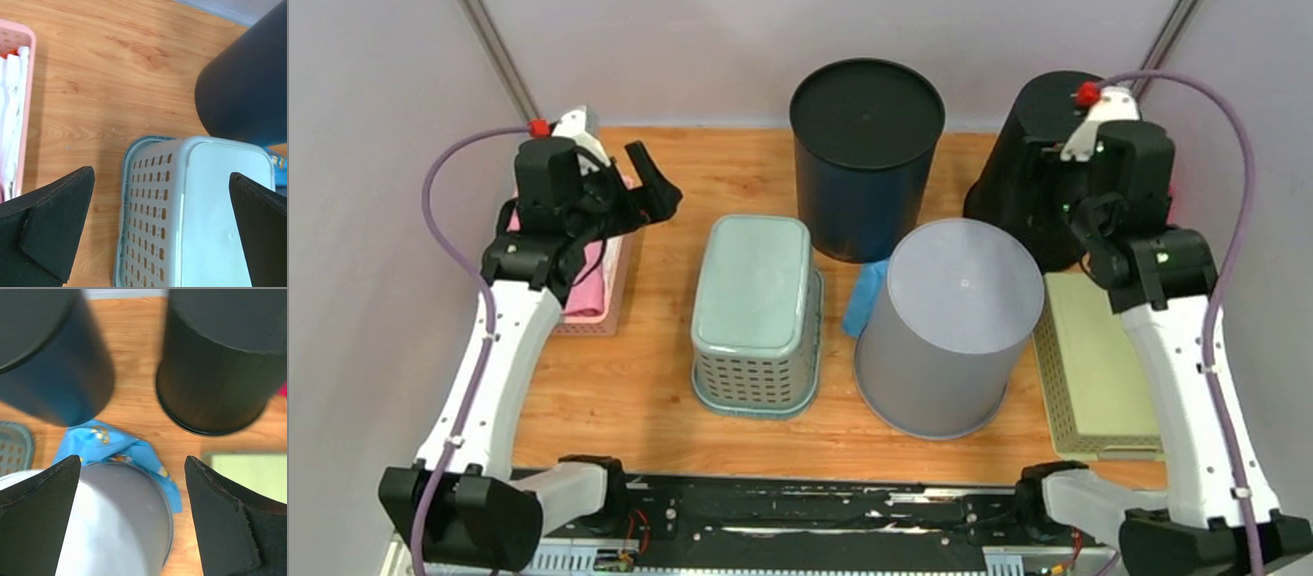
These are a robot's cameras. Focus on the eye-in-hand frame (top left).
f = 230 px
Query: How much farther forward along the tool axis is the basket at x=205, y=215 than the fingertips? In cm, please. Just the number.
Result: 2.9
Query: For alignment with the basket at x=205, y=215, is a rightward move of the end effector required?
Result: Yes
